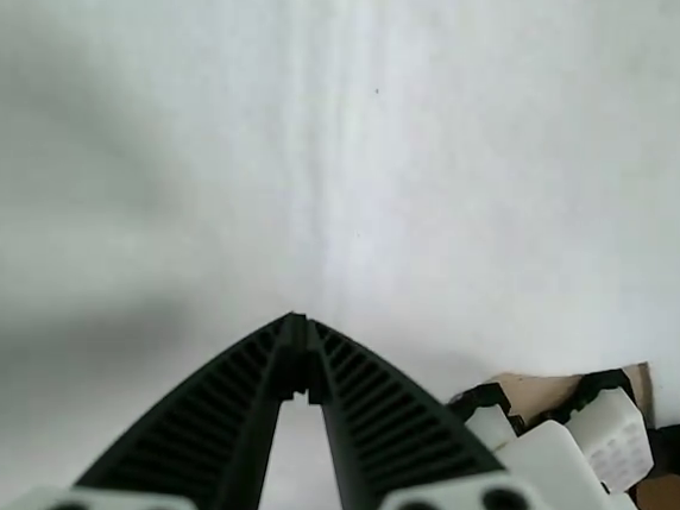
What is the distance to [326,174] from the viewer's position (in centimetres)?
14.3

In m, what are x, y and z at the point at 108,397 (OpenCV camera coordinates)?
(-0.076, 0.047, 0.175)

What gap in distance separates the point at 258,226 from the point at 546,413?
0.534ft

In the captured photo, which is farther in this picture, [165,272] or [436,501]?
[165,272]

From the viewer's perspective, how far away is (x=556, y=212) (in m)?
0.167

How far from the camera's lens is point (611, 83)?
144mm

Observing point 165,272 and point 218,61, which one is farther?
point 165,272

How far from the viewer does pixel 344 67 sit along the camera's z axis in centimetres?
12.7

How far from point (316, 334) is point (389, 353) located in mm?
69

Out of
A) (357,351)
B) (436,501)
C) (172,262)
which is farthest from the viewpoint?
(172,262)

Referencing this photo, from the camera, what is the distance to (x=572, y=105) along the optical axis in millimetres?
146

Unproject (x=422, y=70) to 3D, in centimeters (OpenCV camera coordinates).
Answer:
(2.0, -4.5, 13.2)

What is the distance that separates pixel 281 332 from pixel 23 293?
0.075 m

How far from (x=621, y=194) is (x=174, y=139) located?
132 mm

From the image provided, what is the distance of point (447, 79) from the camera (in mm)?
134

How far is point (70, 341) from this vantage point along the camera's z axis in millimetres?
159

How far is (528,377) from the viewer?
0.714 ft

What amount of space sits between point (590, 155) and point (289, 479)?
0.167 metres

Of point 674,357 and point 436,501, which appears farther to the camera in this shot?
point 674,357

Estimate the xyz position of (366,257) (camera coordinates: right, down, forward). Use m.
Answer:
(0.008, 0.001, 0.162)

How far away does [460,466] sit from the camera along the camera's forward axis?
85 mm

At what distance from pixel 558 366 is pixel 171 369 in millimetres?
144

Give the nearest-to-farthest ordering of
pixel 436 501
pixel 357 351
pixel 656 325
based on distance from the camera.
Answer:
pixel 436 501
pixel 357 351
pixel 656 325
